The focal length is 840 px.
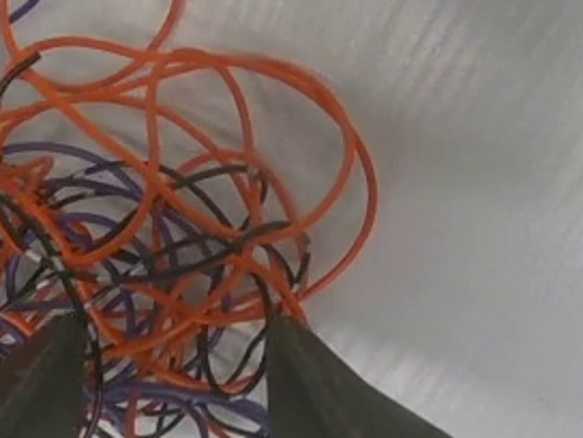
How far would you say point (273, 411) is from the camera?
14.4 centimetres

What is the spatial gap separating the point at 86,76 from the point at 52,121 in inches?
0.54

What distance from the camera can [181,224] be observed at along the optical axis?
185 mm

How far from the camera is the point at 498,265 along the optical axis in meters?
0.177

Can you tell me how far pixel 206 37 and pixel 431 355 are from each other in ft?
0.274

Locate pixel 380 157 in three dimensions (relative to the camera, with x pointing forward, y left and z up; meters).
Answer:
(0.178, -0.018, 0.013)

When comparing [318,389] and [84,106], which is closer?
[318,389]

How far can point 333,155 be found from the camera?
0.180m

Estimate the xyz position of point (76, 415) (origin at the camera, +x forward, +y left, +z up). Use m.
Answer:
(0.142, 0.037, -0.034)

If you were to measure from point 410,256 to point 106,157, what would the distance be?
0.235 ft

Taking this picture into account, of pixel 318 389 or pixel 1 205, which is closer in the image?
pixel 318 389

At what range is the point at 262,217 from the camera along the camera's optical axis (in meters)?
0.185

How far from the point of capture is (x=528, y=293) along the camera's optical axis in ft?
0.581

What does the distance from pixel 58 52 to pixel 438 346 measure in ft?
0.351

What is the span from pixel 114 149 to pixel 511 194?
0.084 meters

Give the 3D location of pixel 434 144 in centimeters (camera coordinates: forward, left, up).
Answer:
(17.5, -2.8, 1.5)

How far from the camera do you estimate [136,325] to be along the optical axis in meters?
0.184

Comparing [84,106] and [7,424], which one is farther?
[84,106]

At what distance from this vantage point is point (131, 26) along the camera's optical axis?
184 mm

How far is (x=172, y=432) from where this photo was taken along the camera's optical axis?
0.200 metres

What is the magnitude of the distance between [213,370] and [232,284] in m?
0.025
